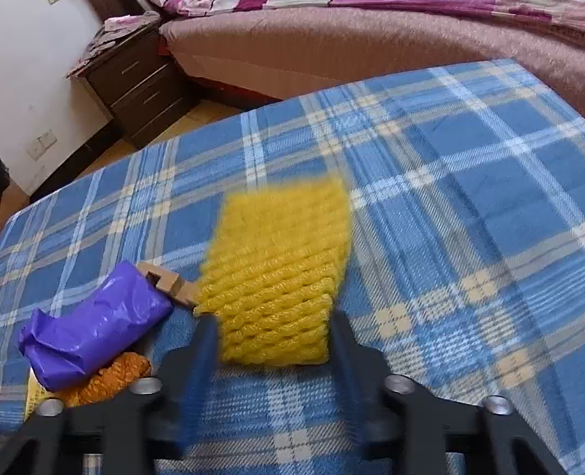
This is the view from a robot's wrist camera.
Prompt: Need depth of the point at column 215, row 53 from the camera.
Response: 43.0 inches

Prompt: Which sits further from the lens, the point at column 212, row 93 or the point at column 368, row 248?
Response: The point at column 212, row 93

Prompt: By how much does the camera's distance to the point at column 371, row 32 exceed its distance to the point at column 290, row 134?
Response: 15.2 inches

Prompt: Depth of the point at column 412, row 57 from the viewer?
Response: 22.3 inches

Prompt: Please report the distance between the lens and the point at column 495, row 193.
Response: 5.6 inches

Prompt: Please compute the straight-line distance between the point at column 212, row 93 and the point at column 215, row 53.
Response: 14.7 inches

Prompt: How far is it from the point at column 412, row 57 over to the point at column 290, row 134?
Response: 20.2 inches

